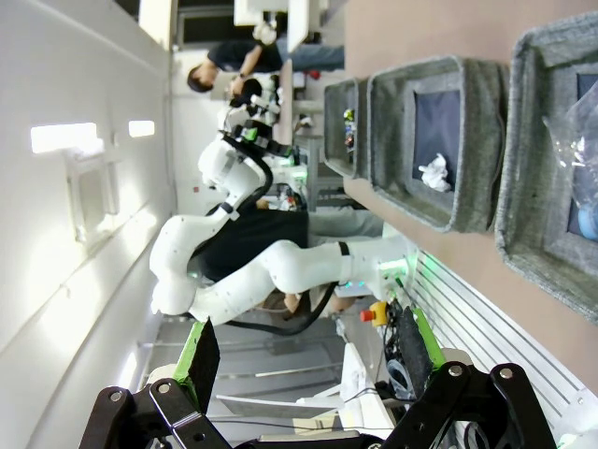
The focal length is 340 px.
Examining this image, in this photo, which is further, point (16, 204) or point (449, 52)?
point (16, 204)

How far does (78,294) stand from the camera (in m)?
2.25

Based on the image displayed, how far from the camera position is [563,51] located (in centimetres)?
20.4

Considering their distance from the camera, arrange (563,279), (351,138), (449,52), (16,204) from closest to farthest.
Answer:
1. (563,279)
2. (449,52)
3. (351,138)
4. (16,204)

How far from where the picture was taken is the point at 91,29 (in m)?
2.41

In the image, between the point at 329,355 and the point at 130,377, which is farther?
the point at 329,355

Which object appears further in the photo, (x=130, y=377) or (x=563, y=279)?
(x=130, y=377)

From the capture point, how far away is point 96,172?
277.9 cm

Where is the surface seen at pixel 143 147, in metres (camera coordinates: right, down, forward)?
(-2.054, -1.146, 4.153)

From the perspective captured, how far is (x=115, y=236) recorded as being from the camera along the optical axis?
3123 mm

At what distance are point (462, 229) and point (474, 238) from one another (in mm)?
76

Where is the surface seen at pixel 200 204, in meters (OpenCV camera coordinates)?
(-1.693, -0.504, 5.803)

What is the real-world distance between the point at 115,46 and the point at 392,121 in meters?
3.80

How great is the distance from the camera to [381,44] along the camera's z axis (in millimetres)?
687

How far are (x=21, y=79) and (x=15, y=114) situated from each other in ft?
0.85

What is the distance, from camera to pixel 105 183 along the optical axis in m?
2.94

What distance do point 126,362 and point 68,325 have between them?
1.17 meters

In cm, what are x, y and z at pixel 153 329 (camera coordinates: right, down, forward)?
(-177.5, 119.1, 386.0)

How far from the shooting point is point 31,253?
1.71 m

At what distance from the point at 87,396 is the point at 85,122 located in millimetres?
2329

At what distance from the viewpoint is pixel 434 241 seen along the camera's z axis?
0.56m

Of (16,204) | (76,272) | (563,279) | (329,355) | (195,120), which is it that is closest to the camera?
(563,279)

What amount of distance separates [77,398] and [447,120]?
9.069 ft
